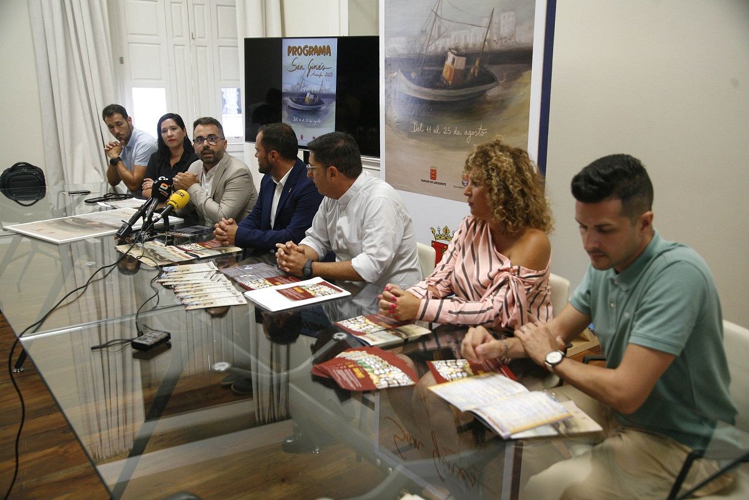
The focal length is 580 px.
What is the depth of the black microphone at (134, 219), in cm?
292.2
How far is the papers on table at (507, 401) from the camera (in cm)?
126.5
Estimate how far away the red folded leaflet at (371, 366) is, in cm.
144.4
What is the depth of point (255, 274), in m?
2.301
